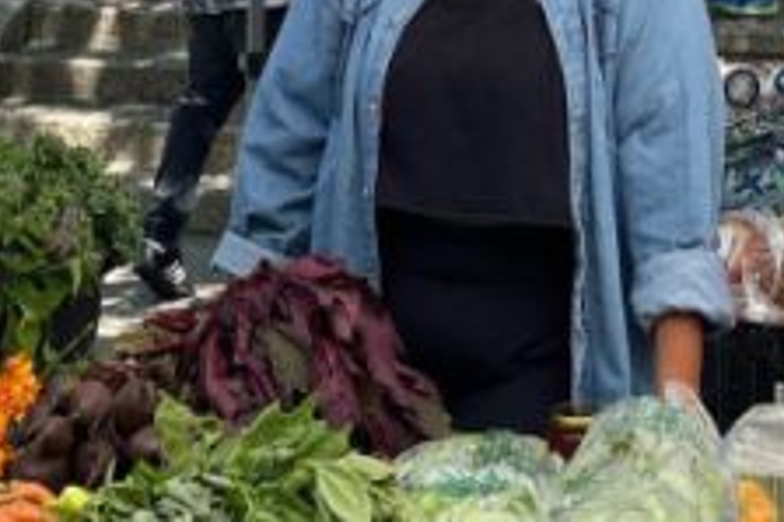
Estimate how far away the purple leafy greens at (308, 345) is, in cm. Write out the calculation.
Edges: (126, 338), (447, 414)
Real size ≈ 41.5 cm
Size in pixels = √((447 - 126)² + (414 - 338)²) = 330 px
Focal length ≈ 1950 px
Depth = focal length × real size / size in pixels = 1950 × 41.5 / 330 = 245.2 cm
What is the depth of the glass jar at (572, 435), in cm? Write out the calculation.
Edges: (582, 411), (565, 459)
Real size ≈ 6.3 cm
Size in pixels = √((582 - 565)² + (459 - 411)²) = 51 px
Depth = focal length × real size / size in pixels = 1950 × 6.3 / 51 = 240.9 cm
